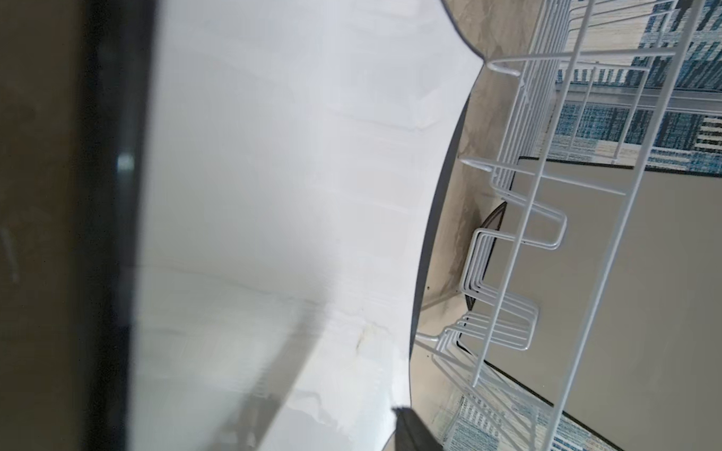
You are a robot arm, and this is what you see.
Looking at this photo, what's the depth of the spot at pixel column 629, row 398? I need it in mm.
The depth is 323 millimeters.
please estimate depth for the spot at pixel column 622, row 24
I need it in mm.
Around 601 millimeters.
In this picture, how far from the camera is the spot at pixel column 594, row 383? I need it in mm.
345 millimeters from the camera.
In this image, is the spot at pixel column 636, row 195 over 160 millimeters away from the camera? Yes or no?
Yes.
For the spot at pixel column 662, row 416 and the spot at pixel column 9, row 245, which is farther from the camera?
the spot at pixel column 662, row 416
From where this photo was taken, how far away is the spot at pixel column 46, row 179? I need it in mm.
64 millimeters from the camera.
The spot at pixel column 622, row 24 and the spot at pixel column 594, row 383: distance? I need it in mm.
About 514 millimeters apart.
